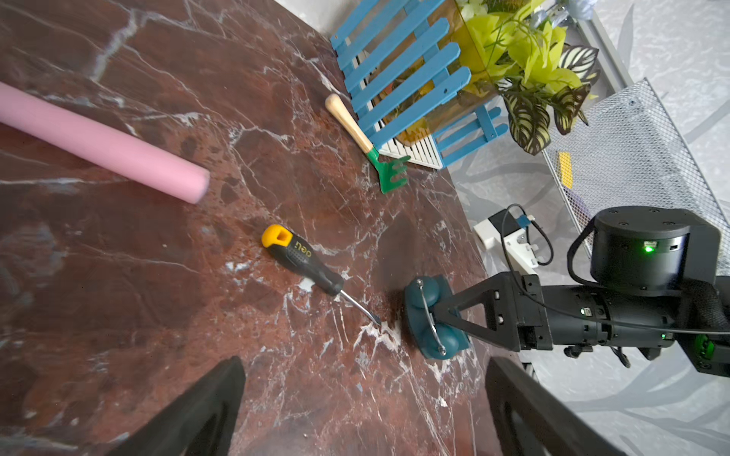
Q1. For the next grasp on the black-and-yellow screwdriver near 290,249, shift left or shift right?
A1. Left

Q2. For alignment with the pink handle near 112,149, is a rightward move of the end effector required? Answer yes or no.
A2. No

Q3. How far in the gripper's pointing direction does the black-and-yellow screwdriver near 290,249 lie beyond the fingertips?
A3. 0.118 m

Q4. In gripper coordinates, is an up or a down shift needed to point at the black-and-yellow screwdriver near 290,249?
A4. Down

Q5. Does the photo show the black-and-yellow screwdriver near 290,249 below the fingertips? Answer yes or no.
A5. No

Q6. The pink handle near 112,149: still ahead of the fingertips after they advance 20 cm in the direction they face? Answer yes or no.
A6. No

